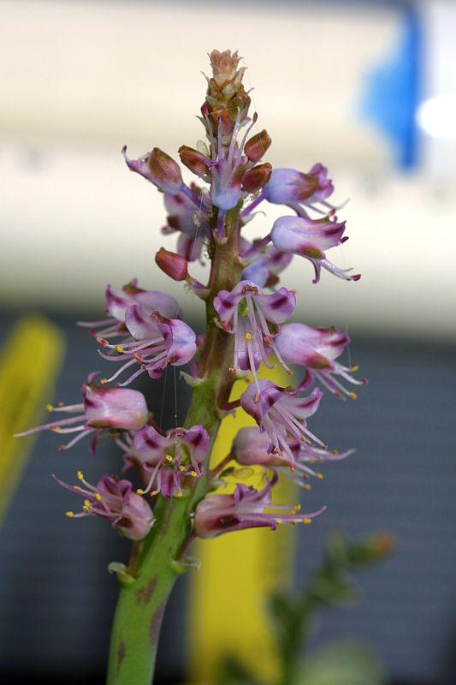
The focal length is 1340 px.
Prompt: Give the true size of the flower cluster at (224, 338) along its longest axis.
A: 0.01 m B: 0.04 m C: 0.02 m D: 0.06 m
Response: D

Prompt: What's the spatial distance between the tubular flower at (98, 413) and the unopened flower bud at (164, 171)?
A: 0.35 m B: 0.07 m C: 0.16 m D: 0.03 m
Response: D

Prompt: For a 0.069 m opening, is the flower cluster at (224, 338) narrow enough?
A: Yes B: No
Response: A

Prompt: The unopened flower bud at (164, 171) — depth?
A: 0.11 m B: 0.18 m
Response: B

